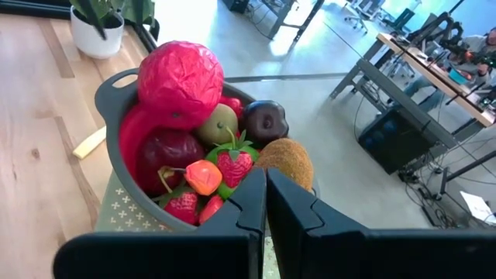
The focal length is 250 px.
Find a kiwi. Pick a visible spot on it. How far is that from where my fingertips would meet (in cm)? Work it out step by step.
Where the fingertips would meet: pixel (271, 181), depth ≈ 10.9 cm
Kiwi: pixel (283, 155), depth ≈ 21.9 cm
Ahead = object depth − fingertip depth = 21.9 − 10.9 = 11.0 cm
Right of the fingertips ≈ 2.1 cm
Down from the fingertips ≈ -0.3 cm
Straight-line distance = √(ahead² + right² + down²) = √(11.0² + 2.1² + (-0.3)²) = 11.2 cm
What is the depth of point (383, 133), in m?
2.426
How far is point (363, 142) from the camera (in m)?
2.583
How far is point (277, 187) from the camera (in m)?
0.084
